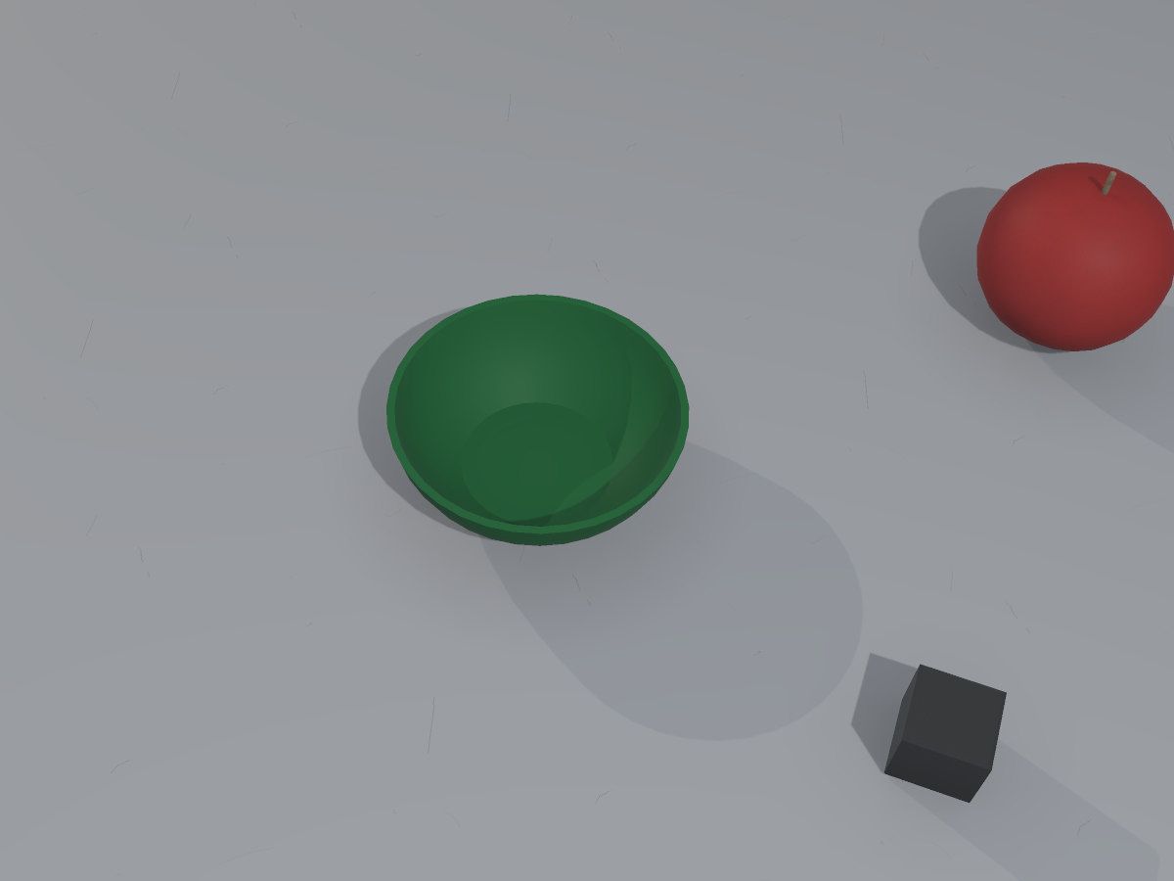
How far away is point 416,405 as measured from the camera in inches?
20.71

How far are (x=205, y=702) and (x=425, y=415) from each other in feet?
0.44

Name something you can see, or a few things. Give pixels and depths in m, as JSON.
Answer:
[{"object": "bowl", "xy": [537, 418], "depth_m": 0.550}]

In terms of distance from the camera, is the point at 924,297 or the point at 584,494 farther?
the point at 924,297

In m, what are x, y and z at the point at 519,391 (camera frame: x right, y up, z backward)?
(-0.027, 0.020, -0.554)

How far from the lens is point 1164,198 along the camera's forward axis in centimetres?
64.9

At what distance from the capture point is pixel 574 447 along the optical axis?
542mm

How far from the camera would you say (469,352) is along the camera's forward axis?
54.4 cm

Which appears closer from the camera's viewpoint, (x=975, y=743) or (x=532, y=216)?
(x=975, y=743)

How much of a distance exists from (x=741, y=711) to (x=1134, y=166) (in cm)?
35.5

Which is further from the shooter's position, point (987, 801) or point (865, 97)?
point (865, 97)

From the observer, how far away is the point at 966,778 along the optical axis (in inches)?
17.81

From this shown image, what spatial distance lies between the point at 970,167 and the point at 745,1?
6.22 inches

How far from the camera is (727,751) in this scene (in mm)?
473

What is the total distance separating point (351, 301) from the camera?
58.9 cm

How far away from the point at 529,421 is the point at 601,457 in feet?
0.11

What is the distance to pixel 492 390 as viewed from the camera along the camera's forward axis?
0.55m

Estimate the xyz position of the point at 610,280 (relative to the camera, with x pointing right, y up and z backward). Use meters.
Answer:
(0.010, 0.070, -0.602)
